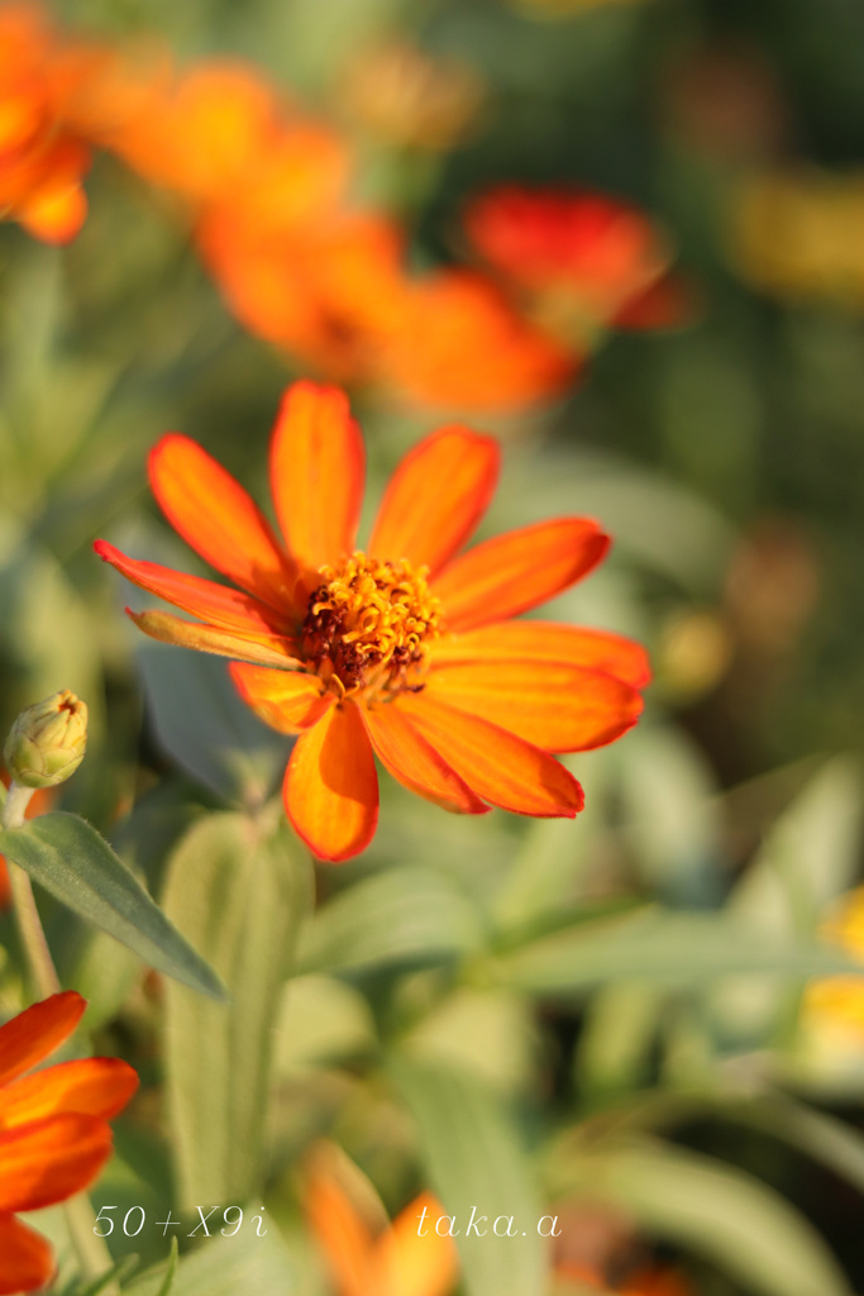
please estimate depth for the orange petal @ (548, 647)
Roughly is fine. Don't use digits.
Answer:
one hundred sixty-eight millimetres
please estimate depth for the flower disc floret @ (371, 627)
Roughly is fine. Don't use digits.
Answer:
one hundred sixty-three millimetres
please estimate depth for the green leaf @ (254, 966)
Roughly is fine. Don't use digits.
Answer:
one hundred sixty-one millimetres
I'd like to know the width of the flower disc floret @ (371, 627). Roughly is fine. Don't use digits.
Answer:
thirteen millimetres
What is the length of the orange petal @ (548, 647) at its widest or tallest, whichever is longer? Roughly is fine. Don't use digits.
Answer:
twenty millimetres
